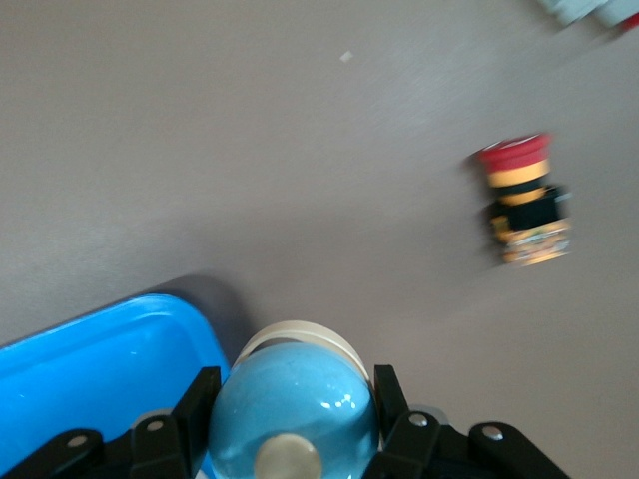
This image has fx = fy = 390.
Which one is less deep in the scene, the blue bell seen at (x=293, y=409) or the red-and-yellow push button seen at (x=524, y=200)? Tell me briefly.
Going with the blue bell.

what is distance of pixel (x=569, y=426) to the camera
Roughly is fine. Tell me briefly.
The camera is 11 inches from pixel (x=569, y=426).

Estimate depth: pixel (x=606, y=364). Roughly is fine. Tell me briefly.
Approximately 11 inches.

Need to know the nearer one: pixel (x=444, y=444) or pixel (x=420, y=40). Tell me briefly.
Pixel (x=444, y=444) is closer to the camera.

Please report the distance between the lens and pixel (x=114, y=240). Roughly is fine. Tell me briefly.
Pixel (x=114, y=240) sits about 11 inches away.

